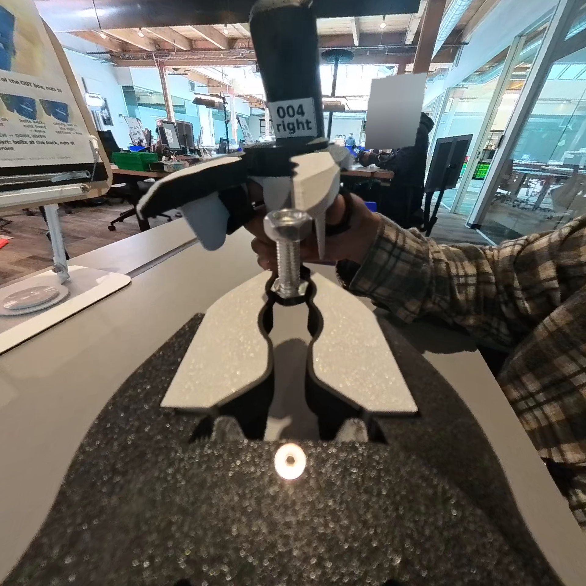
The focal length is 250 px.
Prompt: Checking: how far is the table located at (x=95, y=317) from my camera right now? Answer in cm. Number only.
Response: 35.6

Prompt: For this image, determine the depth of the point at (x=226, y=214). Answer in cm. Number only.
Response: 19.4

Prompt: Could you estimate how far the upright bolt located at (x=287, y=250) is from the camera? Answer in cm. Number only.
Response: 10.1

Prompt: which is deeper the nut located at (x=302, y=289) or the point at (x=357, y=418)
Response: nut located at (x=302, y=289)

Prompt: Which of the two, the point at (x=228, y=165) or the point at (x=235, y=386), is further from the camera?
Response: point at (x=228, y=165)

